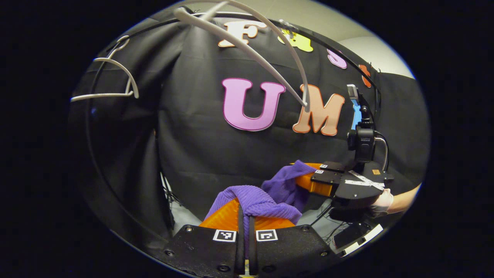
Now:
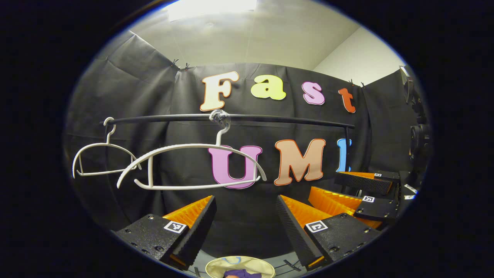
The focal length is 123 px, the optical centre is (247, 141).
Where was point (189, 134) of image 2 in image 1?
[201, 67]
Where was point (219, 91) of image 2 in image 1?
[244, 33]
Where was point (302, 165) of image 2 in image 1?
[321, 115]
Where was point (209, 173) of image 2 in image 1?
[219, 110]
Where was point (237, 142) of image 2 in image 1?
[258, 78]
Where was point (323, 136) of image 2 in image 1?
[343, 94]
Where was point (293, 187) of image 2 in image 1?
[309, 138]
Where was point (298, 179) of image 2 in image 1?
[315, 129]
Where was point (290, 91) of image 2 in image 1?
[316, 49]
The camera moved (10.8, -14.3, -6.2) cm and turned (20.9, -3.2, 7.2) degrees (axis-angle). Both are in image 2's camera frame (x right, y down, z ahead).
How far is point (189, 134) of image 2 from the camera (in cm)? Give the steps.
Same point in image 1: (201, 67)
Lens distortion: too large to triangulate
Depth by eye ≈ 66.5 cm
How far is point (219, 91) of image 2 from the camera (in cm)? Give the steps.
Same point in image 1: (244, 33)
Lens distortion: too large to triangulate
Depth by eye ≈ 71.3 cm
